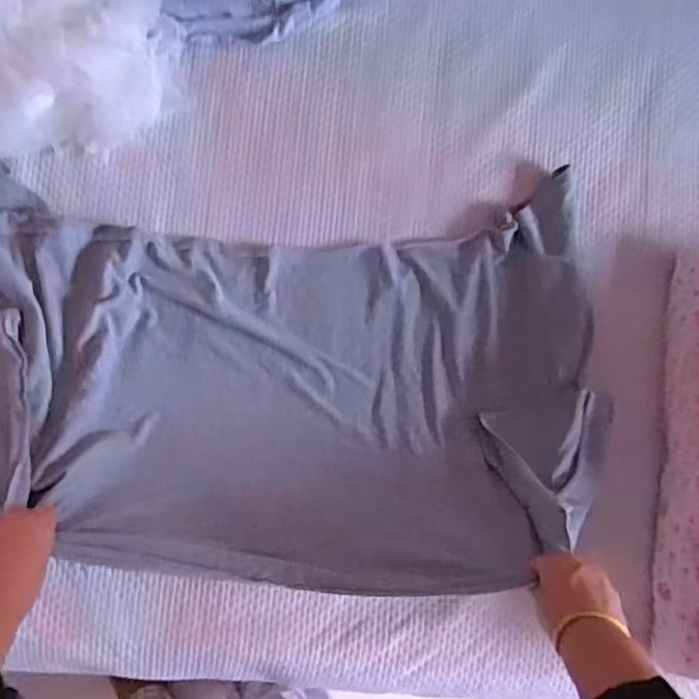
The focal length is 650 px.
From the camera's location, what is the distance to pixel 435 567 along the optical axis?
2.360 feet

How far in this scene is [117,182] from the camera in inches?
32.69

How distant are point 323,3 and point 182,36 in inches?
7.72

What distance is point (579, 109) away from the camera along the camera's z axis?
980mm

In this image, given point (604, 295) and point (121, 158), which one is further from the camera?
point (604, 295)

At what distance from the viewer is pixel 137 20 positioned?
824 millimetres

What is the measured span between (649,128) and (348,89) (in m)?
0.44

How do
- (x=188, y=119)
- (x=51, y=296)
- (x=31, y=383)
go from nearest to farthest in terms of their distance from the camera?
(x=31, y=383)
(x=51, y=296)
(x=188, y=119)

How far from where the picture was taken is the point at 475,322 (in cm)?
88.2

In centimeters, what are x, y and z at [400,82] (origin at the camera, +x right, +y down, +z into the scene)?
(6.7, -36.9, 93.8)

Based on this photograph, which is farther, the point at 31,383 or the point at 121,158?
the point at 121,158

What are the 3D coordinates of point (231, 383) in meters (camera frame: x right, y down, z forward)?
(-0.152, 0.043, 0.816)

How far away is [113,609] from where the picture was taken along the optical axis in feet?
2.44

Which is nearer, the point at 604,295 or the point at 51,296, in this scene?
the point at 51,296

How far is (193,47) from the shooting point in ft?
2.87

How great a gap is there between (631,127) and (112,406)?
81.9 centimetres

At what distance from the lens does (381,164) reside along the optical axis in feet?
2.99

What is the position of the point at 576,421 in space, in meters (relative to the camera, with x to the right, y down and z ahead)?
(0.270, 0.089, 0.822)

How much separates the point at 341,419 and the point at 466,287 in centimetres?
24.2

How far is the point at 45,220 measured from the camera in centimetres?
77.2

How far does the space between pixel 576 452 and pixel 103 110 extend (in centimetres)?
69.5

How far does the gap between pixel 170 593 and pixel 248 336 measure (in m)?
0.34

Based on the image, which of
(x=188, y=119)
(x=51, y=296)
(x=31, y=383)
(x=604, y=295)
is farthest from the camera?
(x=604, y=295)
